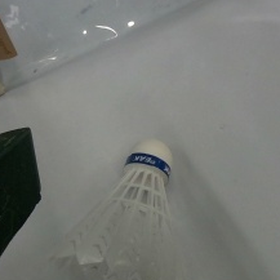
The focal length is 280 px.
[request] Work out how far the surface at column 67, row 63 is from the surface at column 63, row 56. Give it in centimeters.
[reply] Close to 0.7 cm.
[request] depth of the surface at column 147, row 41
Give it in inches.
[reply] I'd say 8.1 in.
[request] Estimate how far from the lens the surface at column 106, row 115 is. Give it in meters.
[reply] Roughly 0.188 m from the viewpoint.
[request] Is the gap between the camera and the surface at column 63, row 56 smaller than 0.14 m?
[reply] No
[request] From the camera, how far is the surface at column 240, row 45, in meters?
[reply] The surface at column 240, row 45 sits about 0.199 m away.
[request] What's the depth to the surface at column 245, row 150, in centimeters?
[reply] It's 17.2 cm away.
